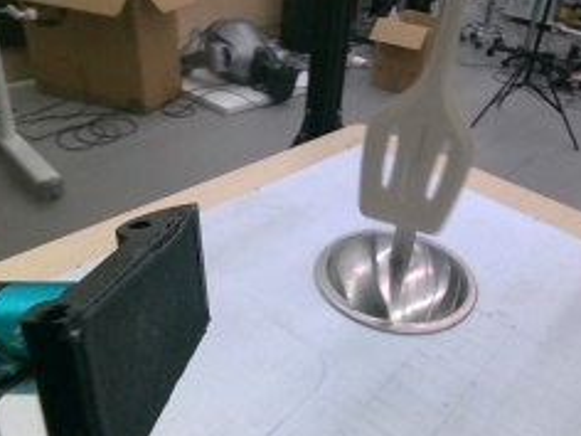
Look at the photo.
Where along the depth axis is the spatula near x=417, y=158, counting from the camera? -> 0.42 m.
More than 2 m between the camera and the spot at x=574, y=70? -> yes
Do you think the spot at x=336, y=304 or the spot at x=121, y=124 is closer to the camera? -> the spot at x=336, y=304
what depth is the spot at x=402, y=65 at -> Around 2.74 m.
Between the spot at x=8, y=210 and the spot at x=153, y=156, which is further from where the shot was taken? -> The more distant is the spot at x=153, y=156.
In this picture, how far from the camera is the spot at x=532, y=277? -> About 0.50 m.
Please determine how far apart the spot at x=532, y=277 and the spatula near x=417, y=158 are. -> Looks like 0.19 m.
